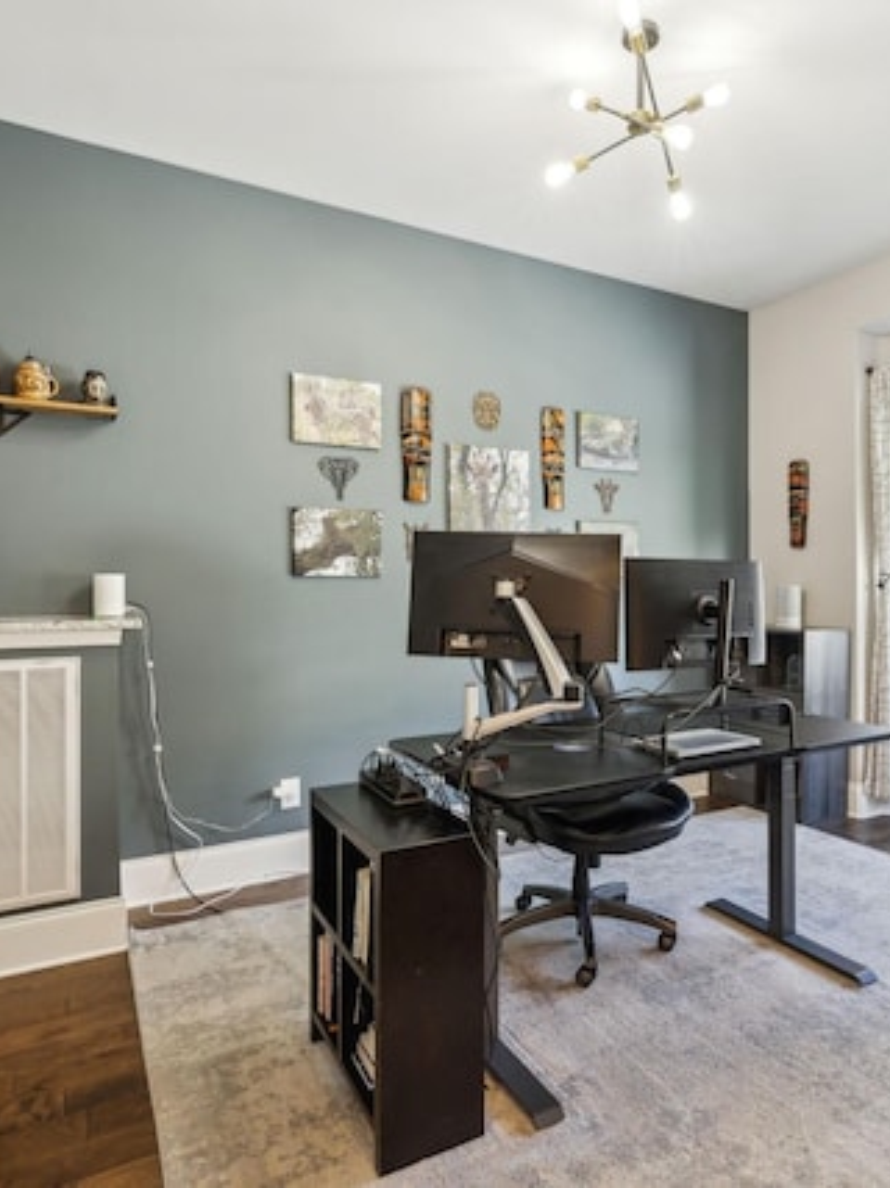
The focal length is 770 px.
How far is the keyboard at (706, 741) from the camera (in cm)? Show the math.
Opposite edges: (643, 748), (759, 737)
Actual span: about 34.2 cm
Span in the image = sqrt((759 - 643)^2 + (748 - 737)^2) = 117 px
Distance = focal length * actual span / span in the image = 770 * 34.2 / 117 = 225.1 cm
